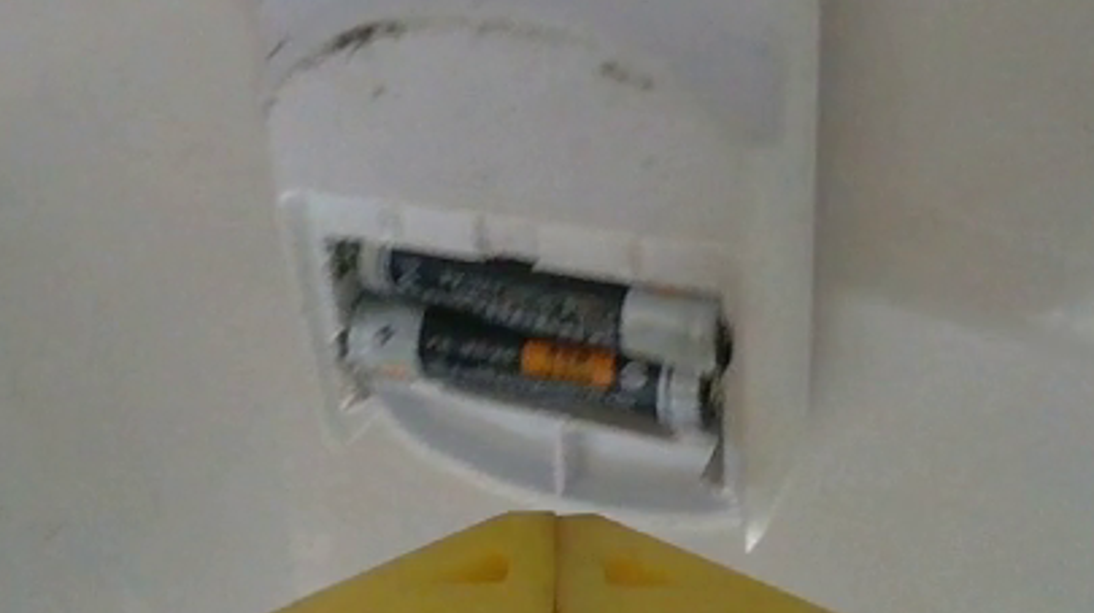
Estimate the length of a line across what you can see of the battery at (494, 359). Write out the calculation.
Physical size: about 4.1 cm
Endpoints: (346, 333), (716, 400)
Size in pixels = sqrt((716 - 346)^2 + (400 - 333)^2) = 376 px
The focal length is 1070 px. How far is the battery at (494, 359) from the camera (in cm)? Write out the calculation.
Distance from the camera = focal length * physical size / size in pixels = 1070 * 4.1 / 376 = 11.7 cm
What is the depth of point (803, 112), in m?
0.099
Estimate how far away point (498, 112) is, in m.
0.098
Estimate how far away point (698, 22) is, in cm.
8.9
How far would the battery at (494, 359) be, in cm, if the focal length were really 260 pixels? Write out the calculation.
Distance from the camera = focal length * physical size / size in pixels = 260 * 4.1 / 376 = 2.8 cm
